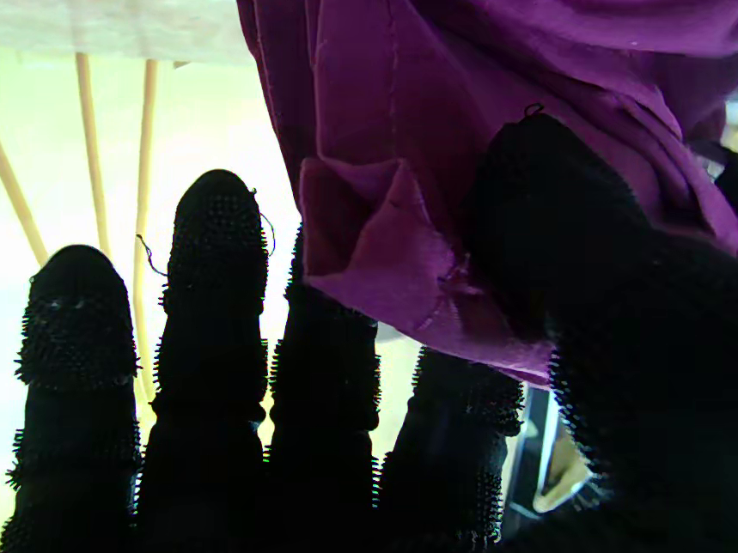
depth of the surface at 401,31
Answer in centimeters.
Answer:
9.5 cm
between the surface at 269,189 and the surface at 333,124 which is further from camera
Answer:
The surface at 269,189
Give an estimate of the distance between the surface at 333,124 and the surface at 543,492. Answer in centimeters.
Answer:
174.8 cm
